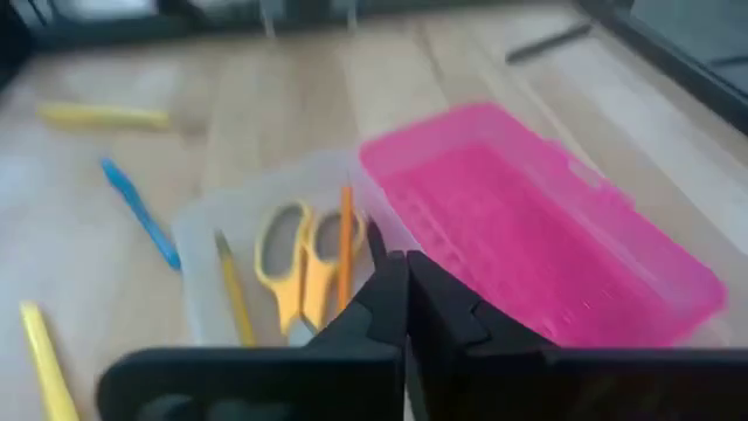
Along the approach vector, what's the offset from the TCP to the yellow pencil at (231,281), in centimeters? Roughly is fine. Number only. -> 12
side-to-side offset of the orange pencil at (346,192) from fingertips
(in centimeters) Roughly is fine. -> 3 to the left
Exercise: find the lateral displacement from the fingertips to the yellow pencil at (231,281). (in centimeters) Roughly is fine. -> 10 to the left
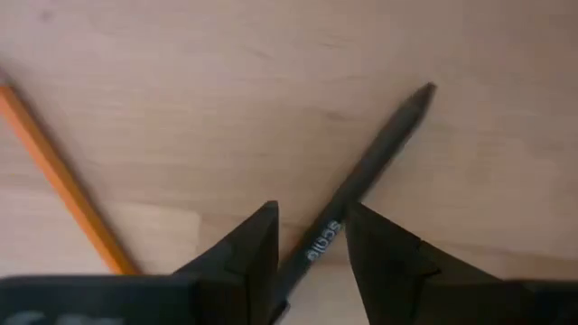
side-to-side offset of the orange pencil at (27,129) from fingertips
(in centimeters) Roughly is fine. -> 11 to the left
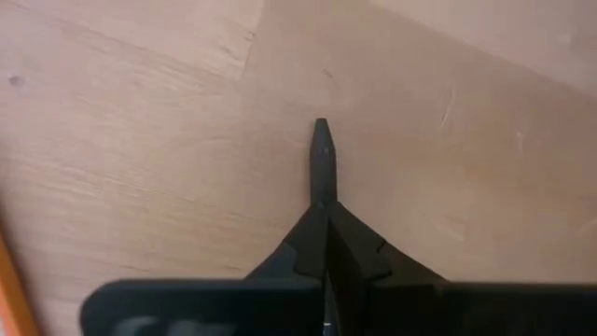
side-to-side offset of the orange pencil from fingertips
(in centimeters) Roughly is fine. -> 10 to the left
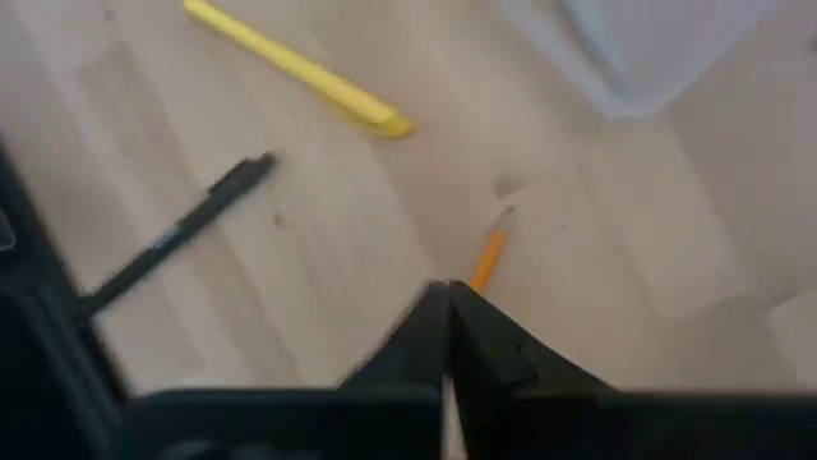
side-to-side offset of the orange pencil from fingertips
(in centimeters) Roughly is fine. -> 3 to the right
